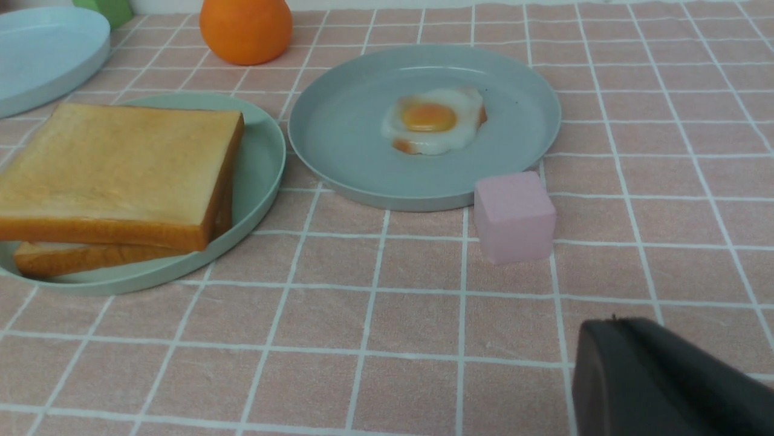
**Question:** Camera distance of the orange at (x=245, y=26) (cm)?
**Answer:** The estimated depth of the orange at (x=245, y=26) from the camera is 44.6 centimetres.

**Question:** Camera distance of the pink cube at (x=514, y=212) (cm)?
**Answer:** The estimated depth of the pink cube at (x=514, y=212) from the camera is 28.0 centimetres.

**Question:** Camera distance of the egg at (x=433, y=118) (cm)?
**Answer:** The estimated depth of the egg at (x=433, y=118) from the camera is 38.7 centimetres.

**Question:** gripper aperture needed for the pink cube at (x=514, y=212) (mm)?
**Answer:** Measured across, the pink cube at (x=514, y=212) comes to 44 millimetres.

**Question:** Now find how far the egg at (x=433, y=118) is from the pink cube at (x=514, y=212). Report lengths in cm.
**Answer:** The distance separating the pink cube at (x=514, y=212) and the egg at (x=433, y=118) is roughly 13.3 centimetres.

